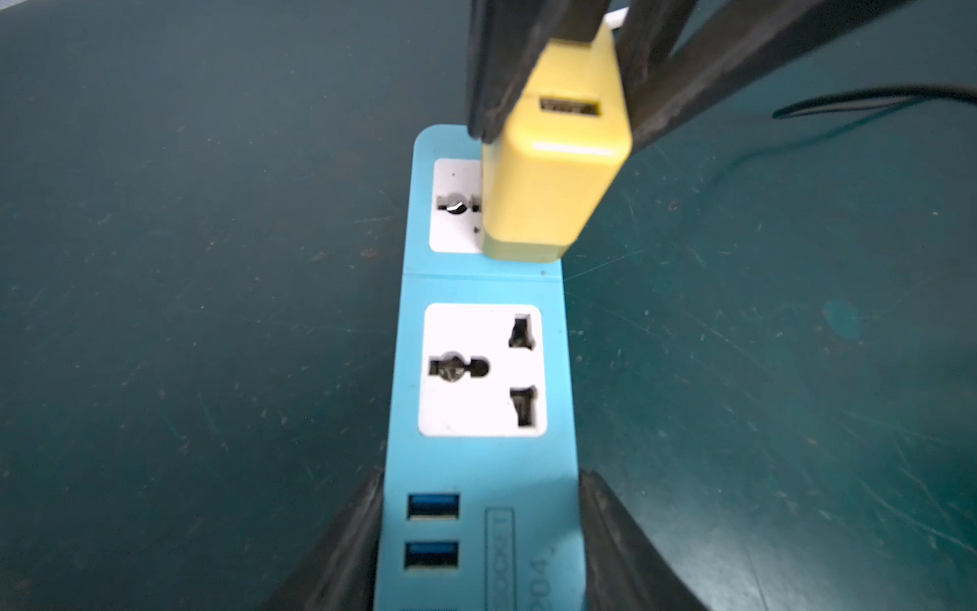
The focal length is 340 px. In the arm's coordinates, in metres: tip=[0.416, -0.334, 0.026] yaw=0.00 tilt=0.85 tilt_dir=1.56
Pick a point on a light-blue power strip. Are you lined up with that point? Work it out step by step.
Light-blue power strip: pixel (481, 465)
Where the gripper would land, going straight down: (484, 492)
Error right in the image ≈ -0.001 m
Error up in the image ≈ 0.007 m
Image right, in the arm's axes = (cos(yaw), sin(yaw)) = (cos(0.00), sin(0.00)) = (1.000, 0.000)
Image up, in the arm's axes = (-sin(yaw), cos(yaw)) = (0.000, 1.000)
Move = error right × image right + error up × image up = -0.001 × (1.000, 0.000) + 0.007 × (0.000, 1.000) = (-0.001, 0.007) m
New position = tip + move = (0.416, -0.334) + (-0.001, 0.007) = (0.415, -0.327) m
Distance to move = √((-0.001)² + 0.007²) = 0.007 m
Lined up (within 0.02 m)? 0.007 < 0.02, so yes
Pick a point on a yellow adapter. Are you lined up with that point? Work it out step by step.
Yellow adapter: pixel (550, 185)
Where the gripper would land, going straight down: (484, 492)
Error right in the image ≈ 0.013 m
Error up in the image ≈ 0.059 m
Image right, in the arm's axes = (cos(yaw), sin(yaw)) = (cos(0.00), sin(0.00)) = (1.000, 0.000)
Image up, in the arm's axes = (-sin(yaw), cos(yaw)) = (0.000, 1.000)
Move = error right × image right + error up × image up = 0.013 × (1.000, 0.000) + 0.059 × (0.000, 1.000) = (0.013, 0.059) m
New position = tip + move = (0.416, -0.334) + (0.013, 0.059) = (0.429, -0.275) m
Distance to move = √(0.013² + 0.059²) = 0.060 m
Lined up (within 0.02 m)? 0.060 ≥ 0.02, so no
